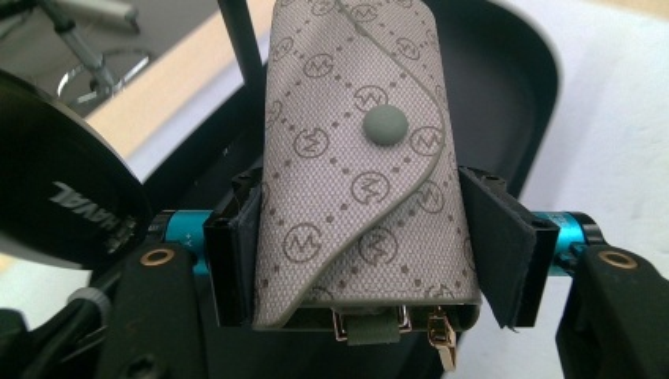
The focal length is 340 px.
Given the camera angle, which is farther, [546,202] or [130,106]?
[130,106]

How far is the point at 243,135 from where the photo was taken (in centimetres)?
20.6

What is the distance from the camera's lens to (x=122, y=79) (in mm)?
1013

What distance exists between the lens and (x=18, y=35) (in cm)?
130.4

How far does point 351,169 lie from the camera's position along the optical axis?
7.2 centimetres

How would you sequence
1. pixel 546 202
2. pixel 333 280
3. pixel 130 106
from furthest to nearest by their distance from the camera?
pixel 130 106
pixel 546 202
pixel 333 280

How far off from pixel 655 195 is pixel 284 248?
0.216 meters

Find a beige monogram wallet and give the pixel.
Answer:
(363, 166)

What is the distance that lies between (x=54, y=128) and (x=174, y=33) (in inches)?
56.36

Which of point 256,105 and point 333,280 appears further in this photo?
point 256,105

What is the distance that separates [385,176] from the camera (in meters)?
0.071

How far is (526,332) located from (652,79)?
200mm

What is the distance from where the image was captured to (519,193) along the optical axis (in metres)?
0.178

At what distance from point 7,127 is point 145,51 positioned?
1.296 meters

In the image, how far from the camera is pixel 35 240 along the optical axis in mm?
96

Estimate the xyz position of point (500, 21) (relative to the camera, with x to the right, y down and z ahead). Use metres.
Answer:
(0.111, -0.113, 0.227)

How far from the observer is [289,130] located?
79mm

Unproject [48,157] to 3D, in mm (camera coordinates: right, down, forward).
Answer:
(-77, -9, 91)
